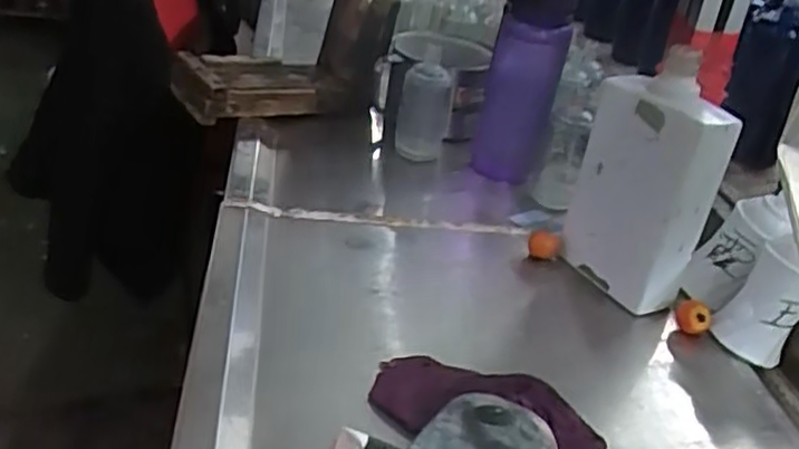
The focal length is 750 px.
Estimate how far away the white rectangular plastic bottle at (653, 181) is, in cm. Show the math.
Opposite edges: (692, 48), (602, 291)
Real size ≈ 21.6 cm
Size in the image = √((692 − 602)² + (291 − 48)²) = 259 px
Depth = focal length × real size ÷ size in the image = 750 × 21.6 ÷ 259 = 62.5 cm
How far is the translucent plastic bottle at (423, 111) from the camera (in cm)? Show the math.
Opposite edges: (434, 64), (415, 162)
Real size ≈ 11.1 cm
Size in the image = √((434 − 415)² + (162 − 64)²) = 100 px
Depth = focal length × real size ÷ size in the image = 750 × 11.1 ÷ 100 = 83.2 cm
